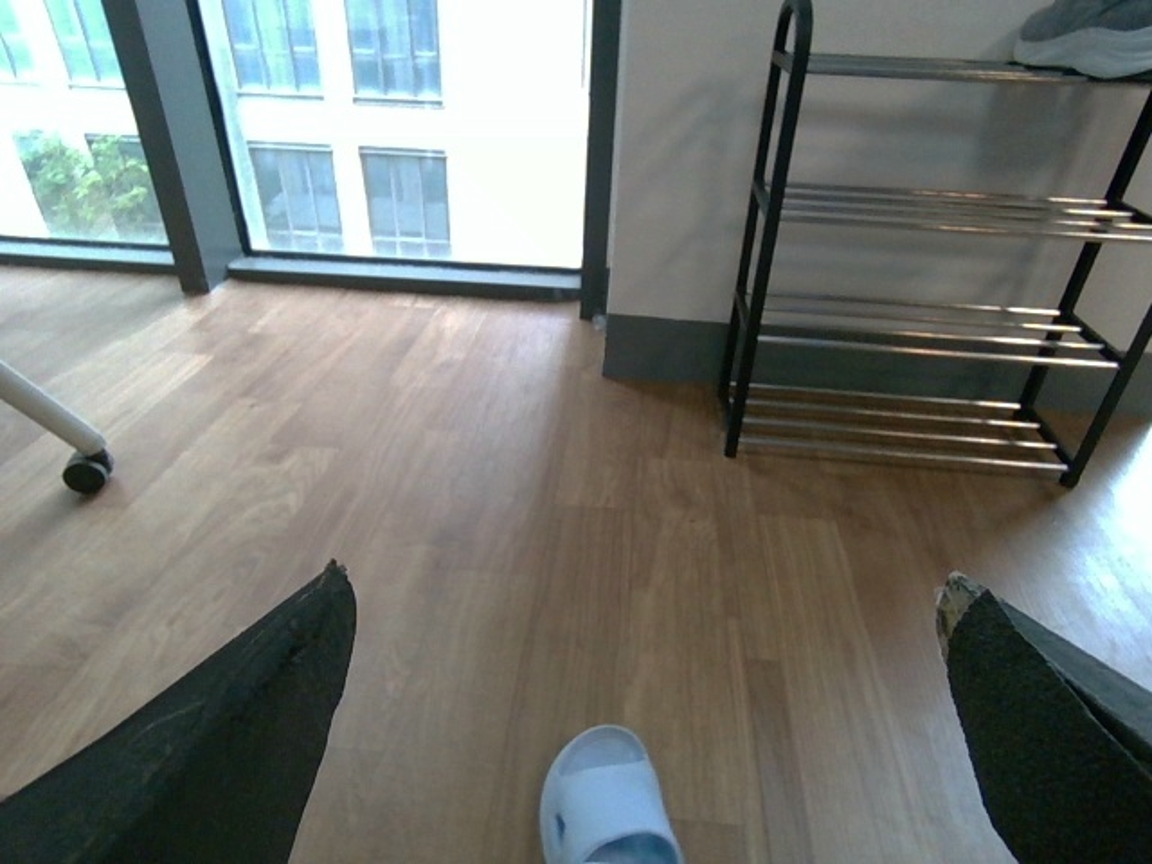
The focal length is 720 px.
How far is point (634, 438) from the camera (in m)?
1.084
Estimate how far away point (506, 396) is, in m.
1.187
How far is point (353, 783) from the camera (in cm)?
60.5
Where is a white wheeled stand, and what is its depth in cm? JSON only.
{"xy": [90, 468], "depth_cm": 94.8}
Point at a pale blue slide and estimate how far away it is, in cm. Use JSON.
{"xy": [602, 773], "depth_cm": 57.7}
